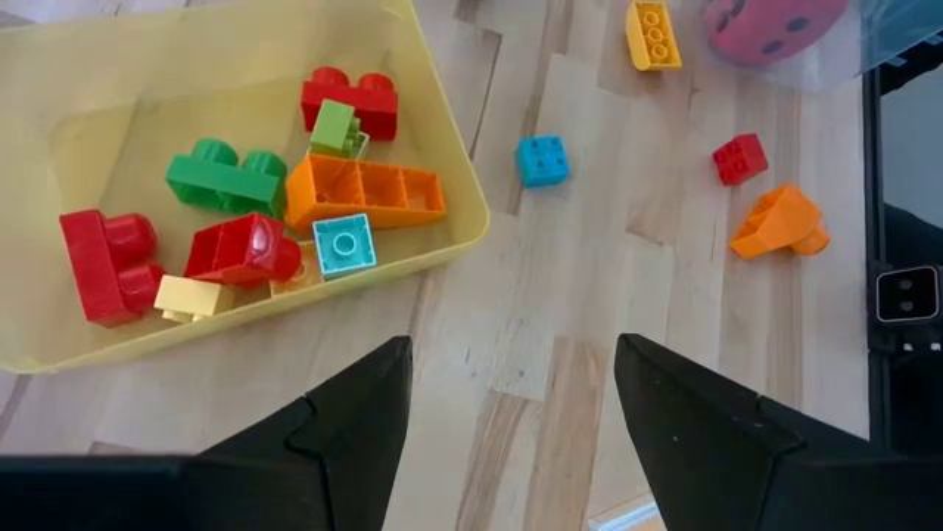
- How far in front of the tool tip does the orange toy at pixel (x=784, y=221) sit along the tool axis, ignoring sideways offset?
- Approx. 270 mm.
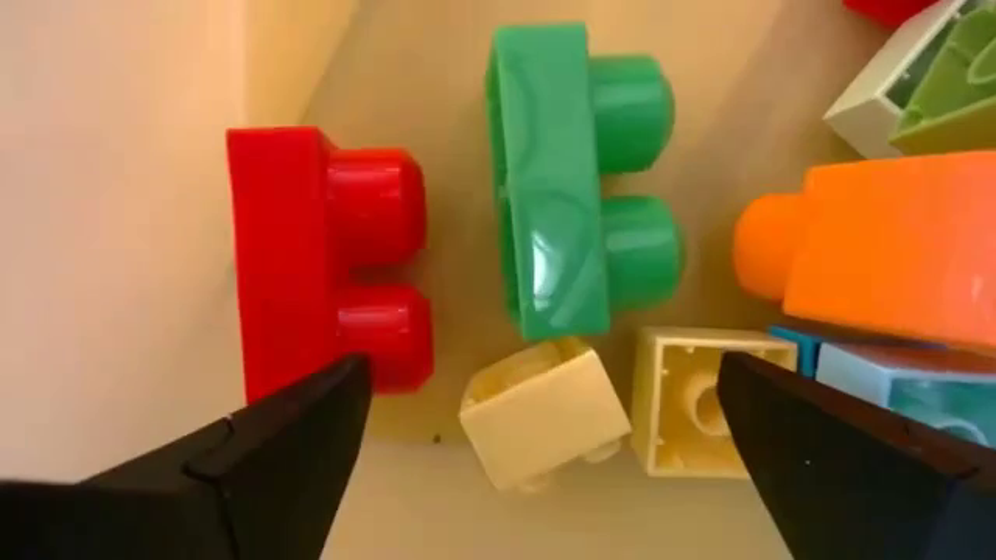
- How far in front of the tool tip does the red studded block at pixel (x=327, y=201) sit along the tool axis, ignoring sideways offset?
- Approx. 12 mm.
